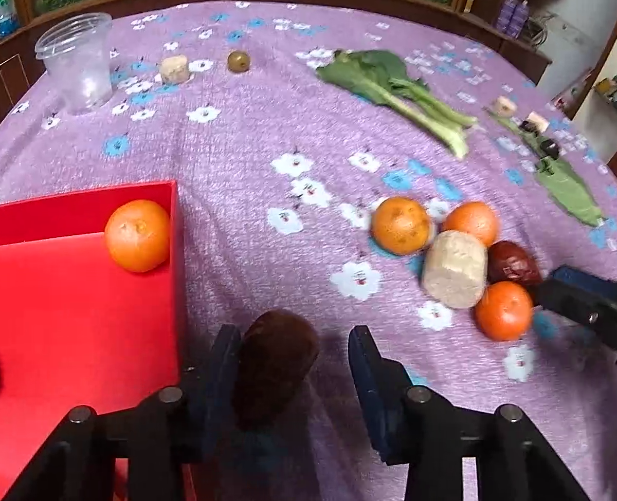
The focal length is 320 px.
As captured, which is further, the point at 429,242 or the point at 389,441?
the point at 429,242

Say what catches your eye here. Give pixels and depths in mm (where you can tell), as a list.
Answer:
- dark red date [276,368]: 110 mm
- red tray [39,316]: 117 mm
- small pale chunk [173,69]: 241 mm
- clear plastic cup [78,59]
- green fruit [238,60]: 266 mm

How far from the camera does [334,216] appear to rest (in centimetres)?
18.6

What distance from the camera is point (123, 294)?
13.7cm

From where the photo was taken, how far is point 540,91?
44.3 centimetres

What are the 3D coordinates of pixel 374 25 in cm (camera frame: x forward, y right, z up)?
(44.3, 12.0, 39.4)

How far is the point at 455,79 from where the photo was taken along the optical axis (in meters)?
0.365

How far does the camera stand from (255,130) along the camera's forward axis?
0.224 metres

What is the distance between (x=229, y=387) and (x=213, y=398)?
1.8cm

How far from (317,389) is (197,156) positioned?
0.165 metres

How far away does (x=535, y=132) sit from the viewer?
0.306m

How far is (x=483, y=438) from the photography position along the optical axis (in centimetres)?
6.4

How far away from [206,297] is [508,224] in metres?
0.213

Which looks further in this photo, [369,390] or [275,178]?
[275,178]

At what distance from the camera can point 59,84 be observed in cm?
19.0

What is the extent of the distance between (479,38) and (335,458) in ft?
5.261

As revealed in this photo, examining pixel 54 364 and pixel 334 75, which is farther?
pixel 334 75

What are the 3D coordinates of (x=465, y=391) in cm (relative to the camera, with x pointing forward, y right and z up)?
(13.7, 8.2, -7.2)
